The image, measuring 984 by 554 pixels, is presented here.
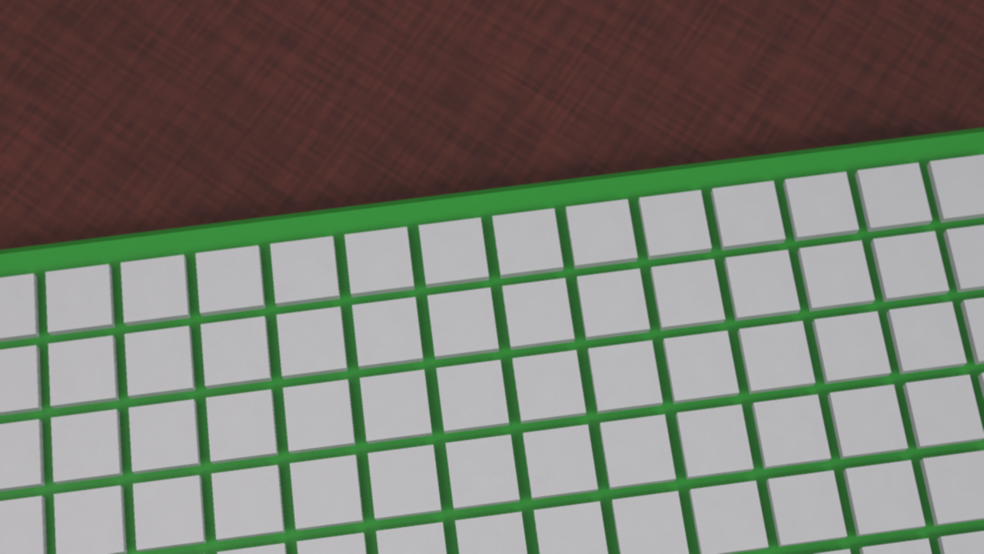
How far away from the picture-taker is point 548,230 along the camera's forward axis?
383mm

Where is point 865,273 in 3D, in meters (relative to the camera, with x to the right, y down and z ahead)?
(0.094, -0.001, 0.379)

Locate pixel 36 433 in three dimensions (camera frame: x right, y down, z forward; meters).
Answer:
(-0.111, 0.038, 0.367)

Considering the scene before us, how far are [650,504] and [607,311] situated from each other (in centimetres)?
4.9

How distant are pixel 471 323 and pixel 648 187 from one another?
2.33 inches

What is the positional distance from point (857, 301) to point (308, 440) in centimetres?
14.1

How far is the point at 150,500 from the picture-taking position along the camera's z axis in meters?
0.362

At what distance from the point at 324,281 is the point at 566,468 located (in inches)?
3.03

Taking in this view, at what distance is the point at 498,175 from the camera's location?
1.342 feet

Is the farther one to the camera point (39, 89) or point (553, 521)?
point (39, 89)

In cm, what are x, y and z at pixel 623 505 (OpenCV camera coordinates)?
(3.1, 5.5, 36.1)

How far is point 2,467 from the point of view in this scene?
1.196 ft

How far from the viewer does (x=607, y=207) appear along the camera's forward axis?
0.385 meters

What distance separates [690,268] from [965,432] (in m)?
0.077

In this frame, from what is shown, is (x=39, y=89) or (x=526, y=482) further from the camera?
(x=39, y=89)

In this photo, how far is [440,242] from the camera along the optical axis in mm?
382

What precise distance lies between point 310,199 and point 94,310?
6.6cm

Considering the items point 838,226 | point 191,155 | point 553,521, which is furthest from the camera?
point 191,155

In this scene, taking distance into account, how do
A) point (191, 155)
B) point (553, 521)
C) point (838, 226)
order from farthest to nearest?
point (191, 155) > point (838, 226) > point (553, 521)

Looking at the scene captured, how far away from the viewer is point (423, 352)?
0.376 m

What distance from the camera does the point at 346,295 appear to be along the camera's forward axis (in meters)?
0.381

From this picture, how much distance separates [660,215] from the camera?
384mm
